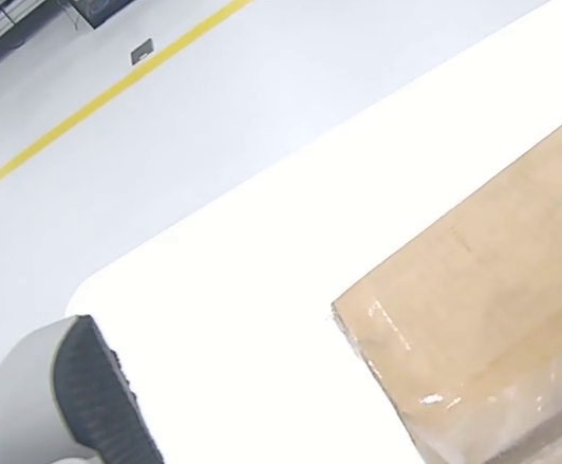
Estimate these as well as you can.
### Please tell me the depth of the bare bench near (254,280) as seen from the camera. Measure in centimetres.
Looks like 52.9 centimetres.

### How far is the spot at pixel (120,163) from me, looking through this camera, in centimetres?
199.2 centimetres or so.

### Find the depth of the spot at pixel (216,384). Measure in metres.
It's roughly 0.484 metres from the lens.

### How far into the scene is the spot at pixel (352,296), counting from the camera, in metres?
The depth is 0.259 metres.

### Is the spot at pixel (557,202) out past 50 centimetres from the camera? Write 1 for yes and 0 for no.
0

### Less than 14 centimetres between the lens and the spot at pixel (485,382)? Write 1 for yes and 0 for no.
0

